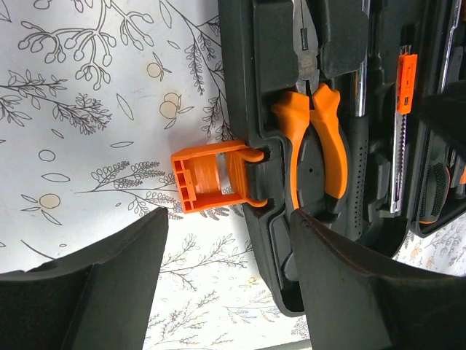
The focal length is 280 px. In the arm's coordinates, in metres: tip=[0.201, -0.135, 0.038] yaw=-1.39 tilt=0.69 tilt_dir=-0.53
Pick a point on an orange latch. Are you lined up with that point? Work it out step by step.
Orange latch: at (207, 179)
Spot straight below the gripper: (214, 202)
Error right in the picture ≈ -0.002 m
Error up in the picture ≈ 0.013 m
Picture right, in the arm's axes = (cos(yaw), sin(yaw)) = (cos(-1.39), sin(-1.39)) = (0.180, -0.984)
Picture up, in the arm's axes = (-sin(yaw), cos(yaw)) = (0.984, 0.180)
Move = error right * picture right + error up * picture up = -0.002 * (0.180, -0.984) + 0.013 * (0.984, 0.180) = (0.012, 0.004) m
Goal = tip + move = (0.201, -0.135) + (0.012, 0.004) = (0.213, -0.131) m
Distance to move = sqrt(0.012^2 + 0.004^2) = 0.013 m
Lined up (within 0.02 m)? 0.013 < 0.02, so yes
